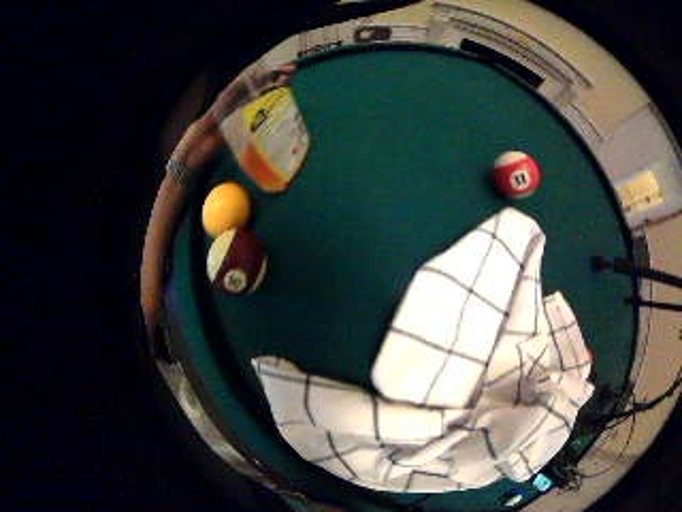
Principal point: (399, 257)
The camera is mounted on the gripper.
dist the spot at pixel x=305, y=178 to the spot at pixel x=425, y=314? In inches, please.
7 inches
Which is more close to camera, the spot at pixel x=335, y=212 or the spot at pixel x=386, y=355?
the spot at pixel x=386, y=355
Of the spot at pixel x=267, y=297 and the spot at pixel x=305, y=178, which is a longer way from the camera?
the spot at pixel x=305, y=178
